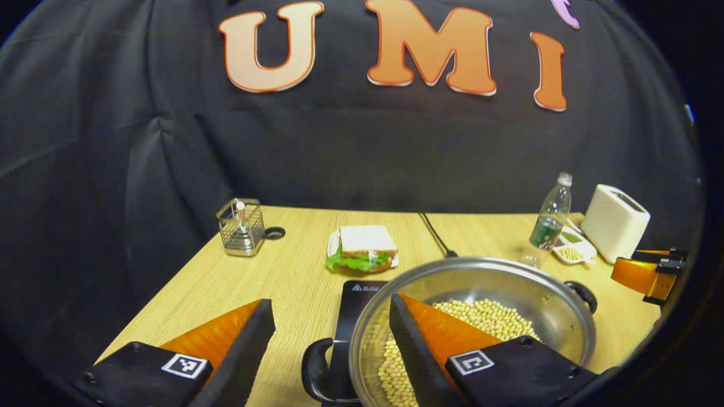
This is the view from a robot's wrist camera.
> Guess how far the surface at x=172, y=182 is from the lens. Roughly is fine.
62 centimetres
> What's the depth to the surface at x=349, y=141? Roughly is fine.
63 centimetres
> How far do you reckon the surface at x=349, y=141 is from the surface at x=349, y=189? Roughly is fine.
16 centimetres
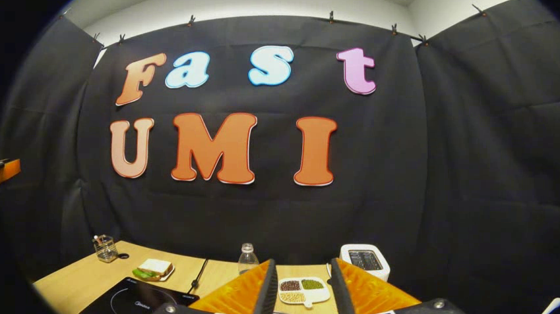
> Guess how far the surface at x=455, y=104 is from the lens. Roughly is fine.
63 centimetres
> What's the depth to the surface at x=277, y=16? Roughly is fine.
84 centimetres
> How far do you reckon the surface at x=261, y=118 is from the surface at x=178, y=192? Roughly is fine.
48 centimetres
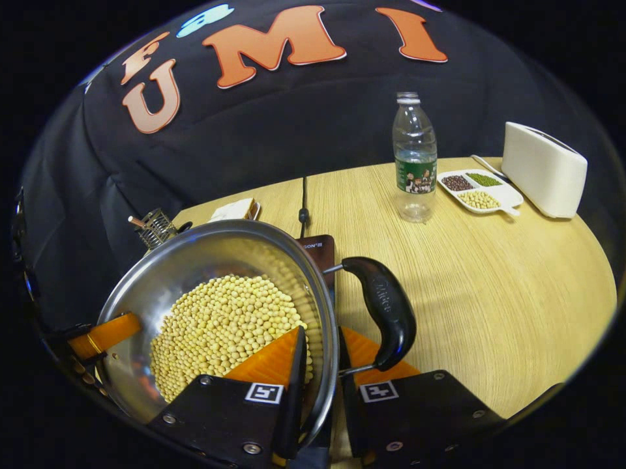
> Guess how far the surface at x=259, y=365 is from the lens. Roughly is fine.
8 centimetres
> What's the depth to the surface at x=141, y=288? Roughly is fine.
17 centimetres
> How far do you reckon the surface at x=387, y=185 is from the surface at x=141, y=288? Roughly is fine.
47 centimetres
